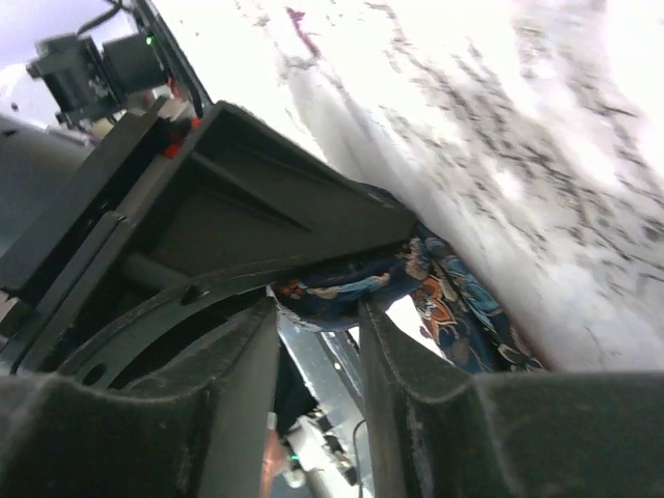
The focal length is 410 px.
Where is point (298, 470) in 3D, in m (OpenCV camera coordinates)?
(-0.098, 0.588, 1.085)

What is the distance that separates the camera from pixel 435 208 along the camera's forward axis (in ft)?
0.463

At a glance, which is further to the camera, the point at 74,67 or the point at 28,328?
the point at 74,67

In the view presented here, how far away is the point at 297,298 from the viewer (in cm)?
13.8

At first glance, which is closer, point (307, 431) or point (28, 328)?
point (28, 328)

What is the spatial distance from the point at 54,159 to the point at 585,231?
0.154 metres

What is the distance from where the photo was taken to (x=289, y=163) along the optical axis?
0.486 ft

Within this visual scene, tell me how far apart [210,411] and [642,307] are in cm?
9.0

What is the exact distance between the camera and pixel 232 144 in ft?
0.482

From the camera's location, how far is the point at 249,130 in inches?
5.57

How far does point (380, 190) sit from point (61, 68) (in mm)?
428

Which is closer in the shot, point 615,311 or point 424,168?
point 615,311

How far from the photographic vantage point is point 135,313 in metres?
0.106

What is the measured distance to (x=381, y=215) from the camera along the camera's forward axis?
0.487 ft

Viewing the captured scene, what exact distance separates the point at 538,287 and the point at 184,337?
117 mm

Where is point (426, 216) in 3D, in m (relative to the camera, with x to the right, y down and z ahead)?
(0.034, -0.013, 0.149)

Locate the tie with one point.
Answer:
(332, 286)

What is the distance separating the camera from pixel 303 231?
13.9 cm
